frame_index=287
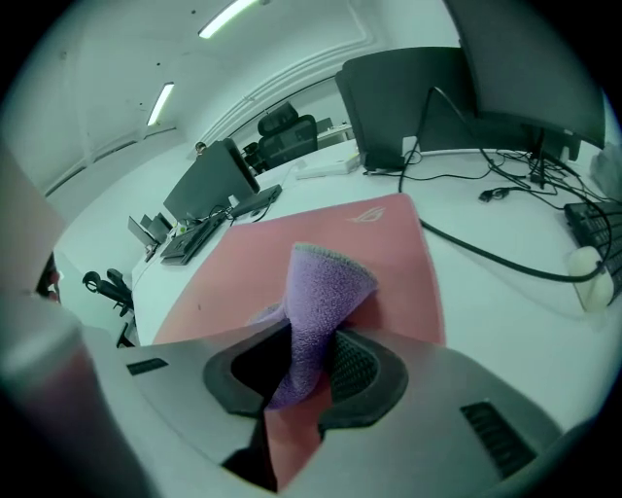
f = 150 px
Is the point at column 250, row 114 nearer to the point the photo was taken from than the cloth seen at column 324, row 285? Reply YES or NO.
NO.

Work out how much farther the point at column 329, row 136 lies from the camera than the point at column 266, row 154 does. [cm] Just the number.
113.1

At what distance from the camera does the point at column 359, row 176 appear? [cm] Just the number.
31.7

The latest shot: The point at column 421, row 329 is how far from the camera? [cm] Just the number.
8.6

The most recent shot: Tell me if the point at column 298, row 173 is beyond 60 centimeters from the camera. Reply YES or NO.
NO.

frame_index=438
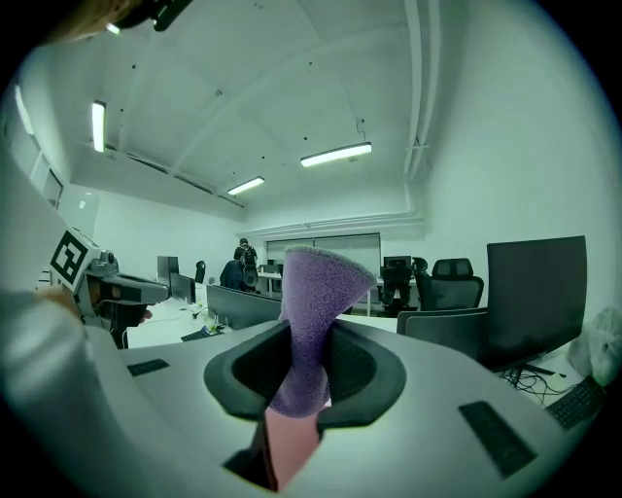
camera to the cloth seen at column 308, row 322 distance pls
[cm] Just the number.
8.2

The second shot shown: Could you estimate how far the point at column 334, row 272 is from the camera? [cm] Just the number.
8.7

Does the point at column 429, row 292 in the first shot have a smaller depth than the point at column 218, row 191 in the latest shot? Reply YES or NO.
YES.

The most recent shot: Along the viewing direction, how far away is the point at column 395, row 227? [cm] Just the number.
302.2

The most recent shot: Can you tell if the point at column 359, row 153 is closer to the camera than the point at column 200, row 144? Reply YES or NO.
YES.

